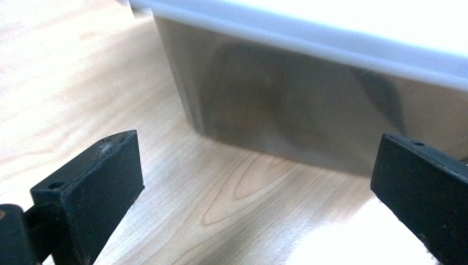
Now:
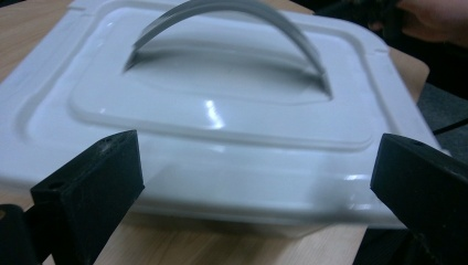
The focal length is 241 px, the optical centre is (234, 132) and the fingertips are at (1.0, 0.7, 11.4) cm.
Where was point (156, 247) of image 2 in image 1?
[232, 169]
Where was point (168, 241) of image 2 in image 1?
[248, 162]
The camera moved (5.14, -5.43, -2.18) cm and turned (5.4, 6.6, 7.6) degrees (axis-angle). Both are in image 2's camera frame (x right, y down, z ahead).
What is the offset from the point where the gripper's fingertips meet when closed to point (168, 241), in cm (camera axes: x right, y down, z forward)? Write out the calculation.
Match in image 1: (248, 162)
Lens distortion: small
With the camera's turn undone = (248, 162) rotated by (-5.4, -6.6, -7.6) degrees = (226, 185)
Parallax in x = 226 - 168 = 58 px
Pixels from centre = 226 - 234 = -8 px
Depth = (focal length * move right - pixels from centre * move ahead) / parallax = (241 * 5.14 - (-8) * (-2.18)) / 58 = (1238.74 - 17.44) / 58 = 1221.3 / 58 = 21.1 cm
Right of the camera = (x - centre x) * depth / focal length = (168 - 234) * 21.1 / 241 = -5.8 cm
Down from the camera = (y - centre y) * depth / focal length = (241 - 132) * 21.1 / 241 = 9.5 cm
From the fingertips = (right, down, depth) - fingertips = (-5.8, 9.5, 21.1) - (1.0, 0.7, 11.4) = (-6.8, 8.8, 9.7) cm
Between the fingers? no
